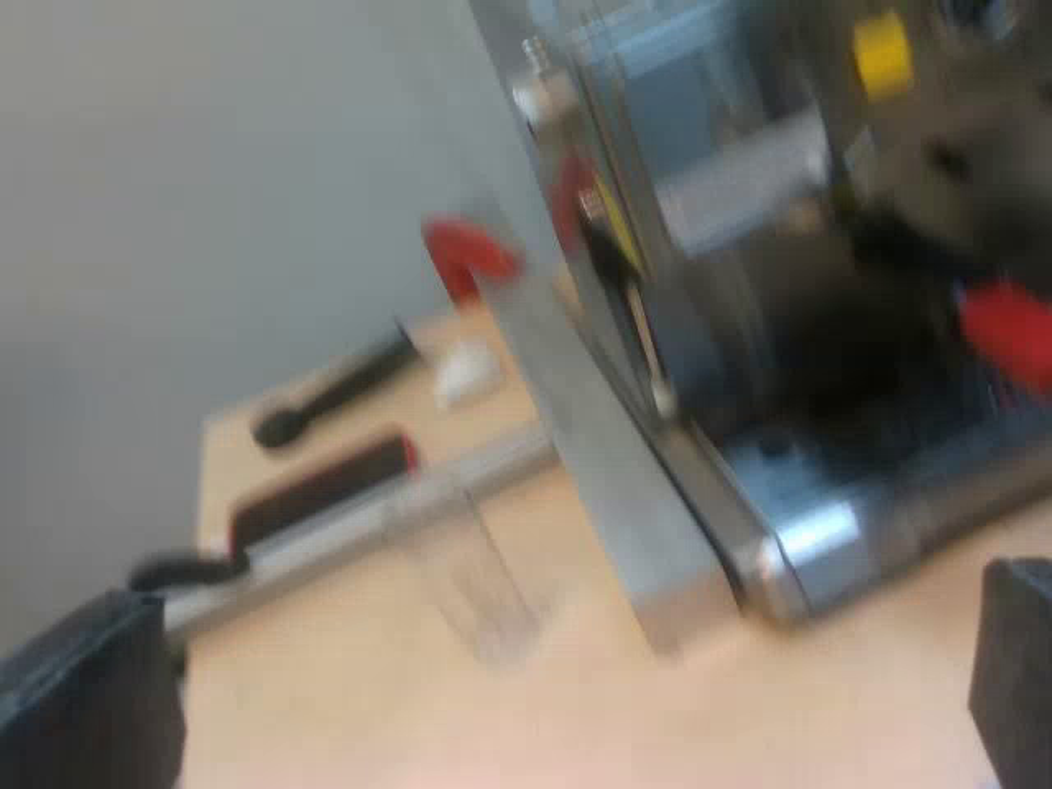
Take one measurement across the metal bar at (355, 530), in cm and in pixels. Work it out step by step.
Real size ≈ 3.2 cm
Edges: (346, 511), (365, 551)
Apparent size = √((365 − 346)² + (551 − 511)²) = 44 px
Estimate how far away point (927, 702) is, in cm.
46.4
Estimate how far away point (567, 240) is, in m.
0.581
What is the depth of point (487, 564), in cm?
52.5
